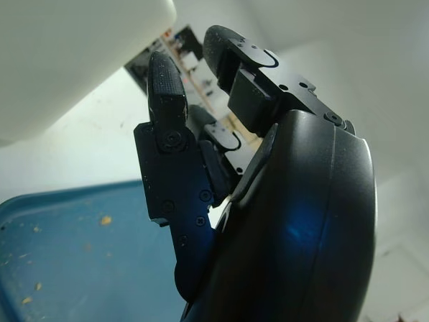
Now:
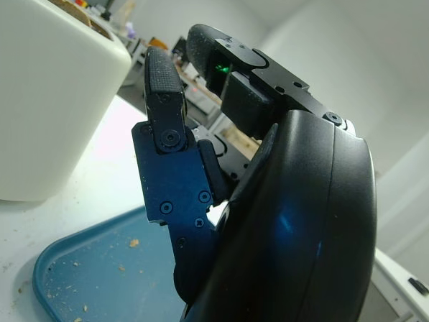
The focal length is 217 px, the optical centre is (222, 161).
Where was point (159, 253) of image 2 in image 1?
[130, 238]
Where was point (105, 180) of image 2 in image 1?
[87, 141]
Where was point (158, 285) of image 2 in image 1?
[123, 274]
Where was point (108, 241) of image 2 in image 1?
[78, 211]
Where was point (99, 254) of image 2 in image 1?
[65, 224]
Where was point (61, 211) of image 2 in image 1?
[30, 162]
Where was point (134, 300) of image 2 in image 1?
[95, 286]
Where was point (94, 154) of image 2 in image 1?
[80, 108]
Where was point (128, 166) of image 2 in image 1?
[113, 134]
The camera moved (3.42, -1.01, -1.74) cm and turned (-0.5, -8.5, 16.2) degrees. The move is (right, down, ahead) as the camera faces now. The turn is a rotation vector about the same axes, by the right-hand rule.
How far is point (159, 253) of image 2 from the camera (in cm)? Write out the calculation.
Match in image 1: (130, 238)
Lens distortion: small
With the camera's turn undone = (130, 238) rotated by (0.5, 8.5, -16.2) degrees = (189, 250)
Parallax in x = 189 - 159 = 30 px
Pixels from centre = 189 - 222 = -33 px
Depth = (focal length * move right - pixels from centre * move ahead) / parallax = (217 * 3.42 - (-33) * (-1.74)) / 30 = (742.14 - 57.42) / 30 = 684.72 / 30 = 22.8 cm
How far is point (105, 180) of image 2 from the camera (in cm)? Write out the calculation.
Match in image 1: (87, 141)
Lens distortion: small
With the camera's turn undone = (87, 141) rotated by (0.5, 8.5, -16.2) degrees = (127, 172)
Parallax in x = 127 - 105 = 22 px
Pixels from centre = 127 - 222 = -95 px
Depth = (focal length * move right - pixels from centre * move ahead) / parallax = (217 * 3.42 - (-95) * (-1.74)) / 22 = (742.14 - 165.3) / 22 = 576.84 / 22 = 26.2 cm
